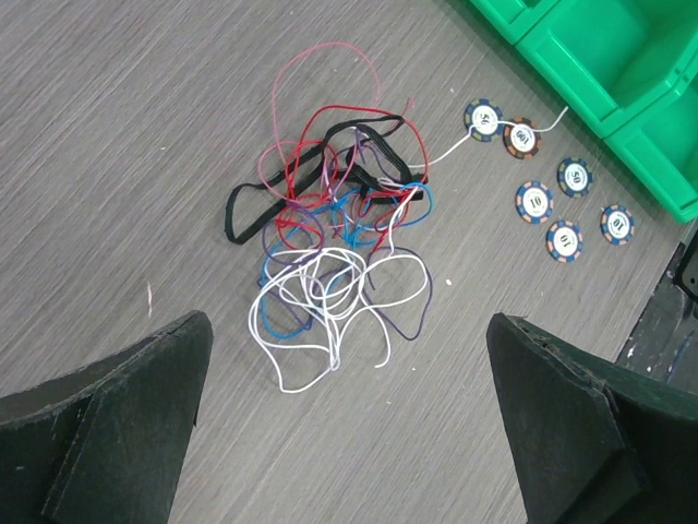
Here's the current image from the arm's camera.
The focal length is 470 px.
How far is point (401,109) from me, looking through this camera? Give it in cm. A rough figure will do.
Point (401,109) sits about 41 centimetres away.
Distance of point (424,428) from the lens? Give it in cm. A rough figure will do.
Close to 40 centimetres.
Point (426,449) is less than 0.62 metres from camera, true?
Yes
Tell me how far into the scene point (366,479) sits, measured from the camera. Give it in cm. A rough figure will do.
Close to 38 centimetres.
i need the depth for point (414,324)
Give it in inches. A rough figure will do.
16 inches or so.
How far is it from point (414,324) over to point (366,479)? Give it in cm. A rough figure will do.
The distance is about 13 centimetres.
